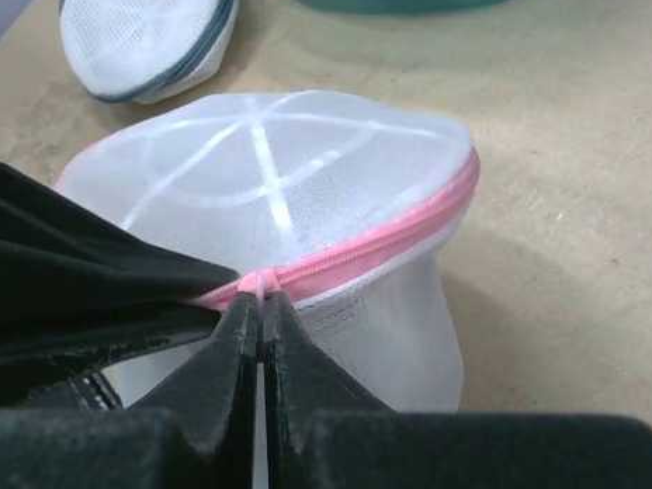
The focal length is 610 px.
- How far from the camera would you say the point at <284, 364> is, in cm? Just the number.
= 10
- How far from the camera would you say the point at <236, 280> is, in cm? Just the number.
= 16
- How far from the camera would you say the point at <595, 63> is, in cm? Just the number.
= 34
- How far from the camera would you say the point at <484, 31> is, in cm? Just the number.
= 37
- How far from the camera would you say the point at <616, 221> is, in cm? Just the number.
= 30
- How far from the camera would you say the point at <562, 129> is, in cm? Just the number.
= 33
